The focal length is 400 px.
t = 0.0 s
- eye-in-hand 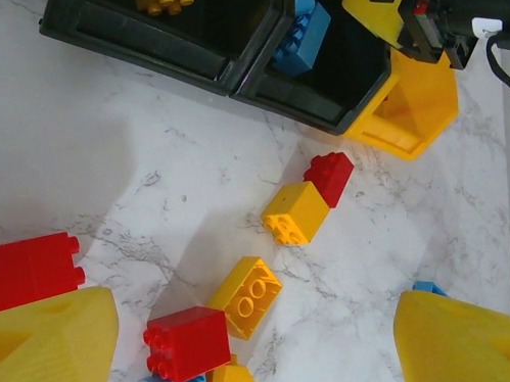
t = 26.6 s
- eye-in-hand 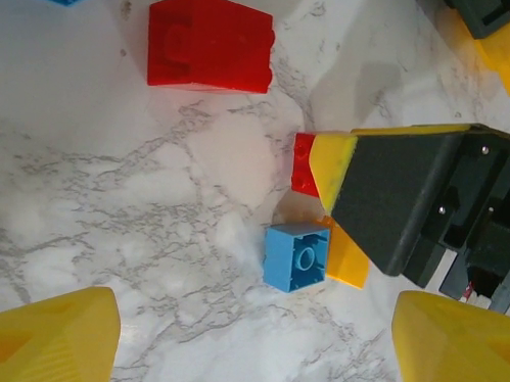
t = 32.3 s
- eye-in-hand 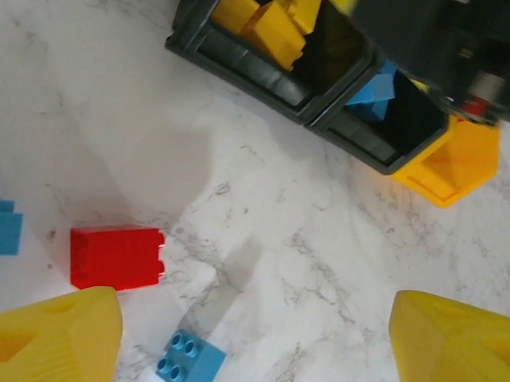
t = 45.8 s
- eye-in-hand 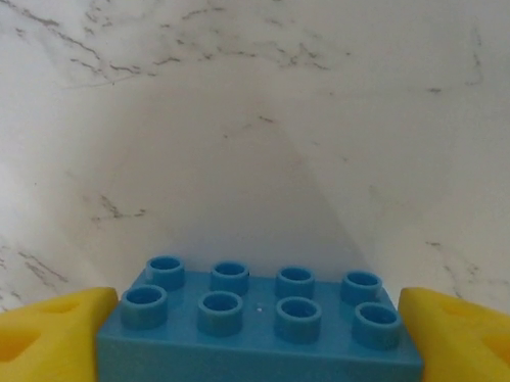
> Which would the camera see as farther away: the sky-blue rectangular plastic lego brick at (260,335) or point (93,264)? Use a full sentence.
Measured from the camera, the farther of the sky-blue rectangular plastic lego brick at (260,335) and point (93,264) is point (93,264).
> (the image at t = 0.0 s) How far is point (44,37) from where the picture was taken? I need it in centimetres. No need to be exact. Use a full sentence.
The z-distance from the camera to point (44,37) is 23 centimeters.
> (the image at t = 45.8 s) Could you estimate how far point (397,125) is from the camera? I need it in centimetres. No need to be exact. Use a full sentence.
The z-distance from the camera to point (397,125) is 9 centimeters.
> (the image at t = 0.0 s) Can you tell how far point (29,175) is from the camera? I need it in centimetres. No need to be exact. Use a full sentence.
Point (29,175) is at a depth of 22 centimeters.
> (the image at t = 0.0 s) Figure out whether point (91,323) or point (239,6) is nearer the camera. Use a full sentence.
Checking point (239,6) against point (91,323), the one with less depth is point (91,323).
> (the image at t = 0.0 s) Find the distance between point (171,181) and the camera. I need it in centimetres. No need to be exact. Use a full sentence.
Point (171,181) lies at roughly 27 centimeters from the camera.
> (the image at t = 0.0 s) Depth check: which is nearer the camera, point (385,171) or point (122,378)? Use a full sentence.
When point (385,171) and point (122,378) are compared by distance to the camera, the closer is point (122,378).
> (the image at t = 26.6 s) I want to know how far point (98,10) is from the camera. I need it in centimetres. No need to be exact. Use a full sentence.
Point (98,10) is at a depth of 14 centimeters.
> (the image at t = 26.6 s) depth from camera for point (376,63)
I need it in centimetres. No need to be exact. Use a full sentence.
The camera sees point (376,63) at a depth of 27 centimeters.
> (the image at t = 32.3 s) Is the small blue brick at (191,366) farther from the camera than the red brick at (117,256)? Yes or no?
Yes.
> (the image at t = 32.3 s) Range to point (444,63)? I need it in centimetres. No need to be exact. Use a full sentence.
Measured from the camera, point (444,63) is 16 centimeters away.
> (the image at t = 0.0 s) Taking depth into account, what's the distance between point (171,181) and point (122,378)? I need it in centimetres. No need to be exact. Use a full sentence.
The actual distance between point (171,181) and point (122,378) is close to 12 centimeters.
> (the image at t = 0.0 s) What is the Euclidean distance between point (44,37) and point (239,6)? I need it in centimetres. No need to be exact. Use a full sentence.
Point (44,37) and point (239,6) sit about 12 centimeters from each other.
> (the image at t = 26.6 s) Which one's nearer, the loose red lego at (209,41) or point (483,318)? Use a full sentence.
Of the loose red lego at (209,41) and point (483,318), the one in front from the camera's view is point (483,318).
